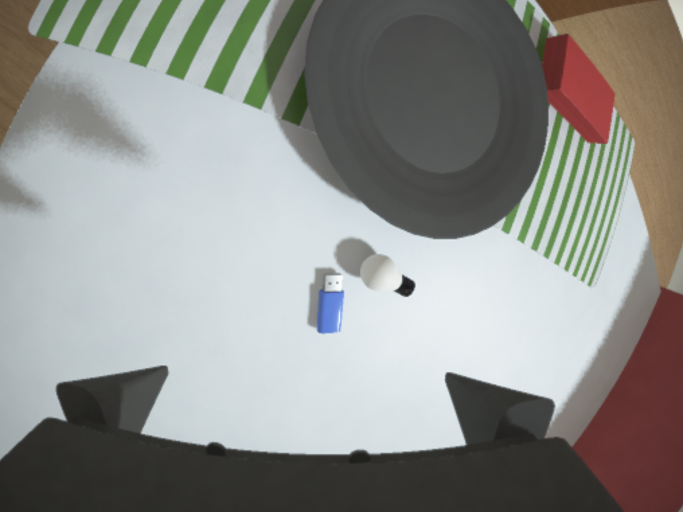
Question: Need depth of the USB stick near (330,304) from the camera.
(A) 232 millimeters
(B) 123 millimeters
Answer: (A) 232 millimeters

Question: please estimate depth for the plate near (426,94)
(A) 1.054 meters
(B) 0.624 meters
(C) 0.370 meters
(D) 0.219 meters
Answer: (D) 0.219 meters

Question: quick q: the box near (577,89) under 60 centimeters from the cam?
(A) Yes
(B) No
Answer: (A) Yes

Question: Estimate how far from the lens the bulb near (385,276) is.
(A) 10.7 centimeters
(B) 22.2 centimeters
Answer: (B) 22.2 centimeters

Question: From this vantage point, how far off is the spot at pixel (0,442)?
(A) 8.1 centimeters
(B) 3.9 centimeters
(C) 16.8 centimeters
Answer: (C) 16.8 centimeters

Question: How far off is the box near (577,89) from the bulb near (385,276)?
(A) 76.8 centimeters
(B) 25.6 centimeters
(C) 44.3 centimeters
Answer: (B) 25.6 centimeters

